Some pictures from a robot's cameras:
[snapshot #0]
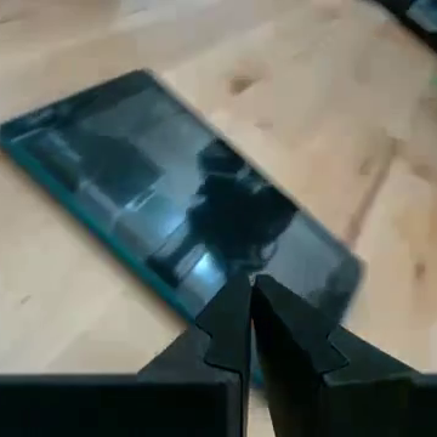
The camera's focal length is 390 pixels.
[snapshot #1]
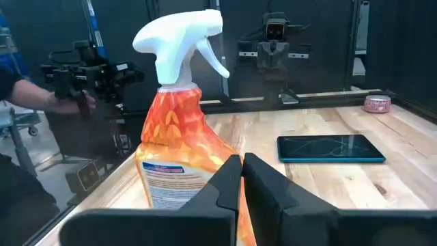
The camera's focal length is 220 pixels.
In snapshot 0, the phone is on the left.
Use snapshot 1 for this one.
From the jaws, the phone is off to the right as seen in the photo.
